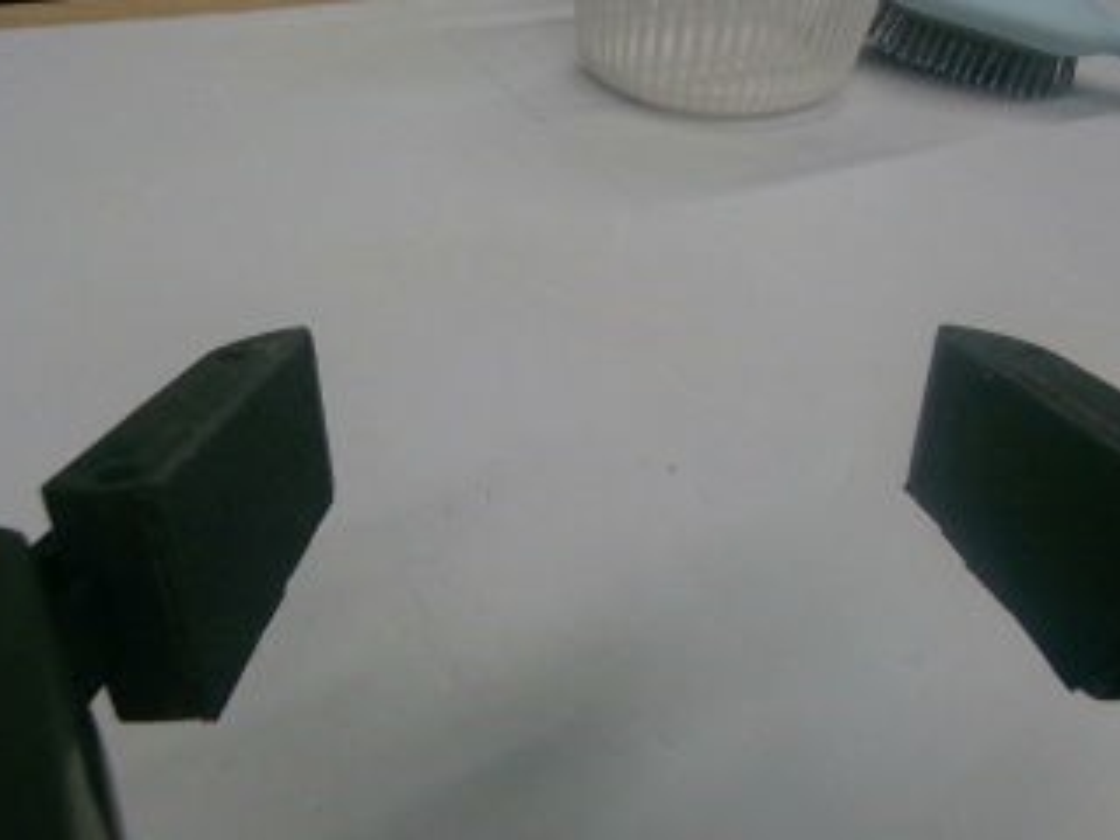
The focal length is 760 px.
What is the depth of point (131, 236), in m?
0.22
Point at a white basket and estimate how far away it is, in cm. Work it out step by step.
Position in the image: (705, 57)
Opposite edges: (582, 57), (855, 57)
Span in pixels = 855 - 582 = 273 px
Real span ≈ 11.4 cm
Depth = focal length · real span / span in pixels = 760 · 11.4 / 273 = 31.7 cm
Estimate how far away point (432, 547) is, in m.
0.15
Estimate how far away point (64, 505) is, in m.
0.07
